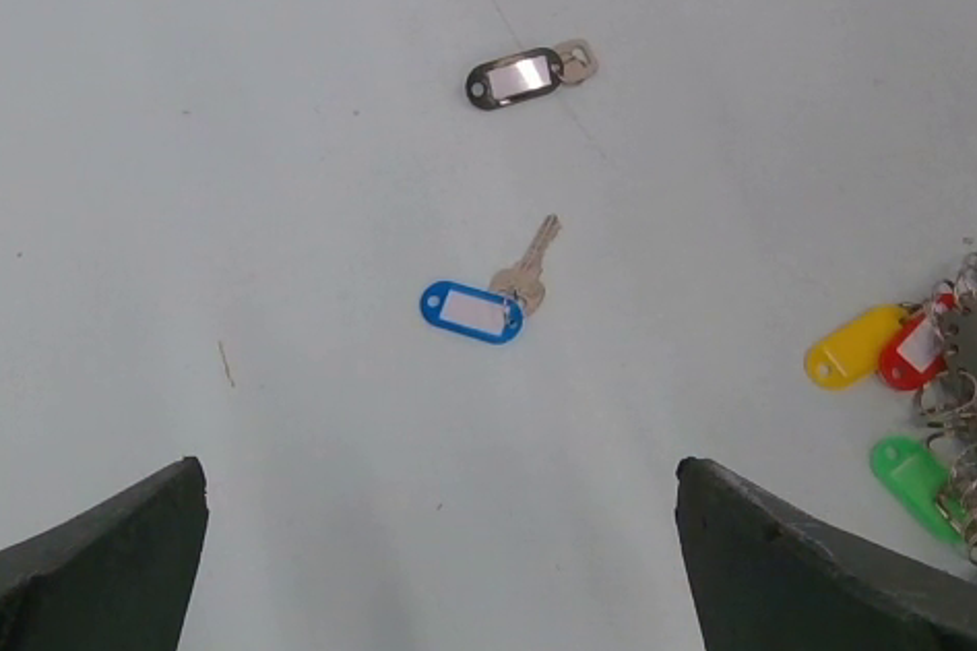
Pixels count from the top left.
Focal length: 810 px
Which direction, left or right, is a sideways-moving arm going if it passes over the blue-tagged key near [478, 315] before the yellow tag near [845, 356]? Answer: right
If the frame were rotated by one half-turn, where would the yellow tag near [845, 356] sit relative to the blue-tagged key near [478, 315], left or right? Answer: left
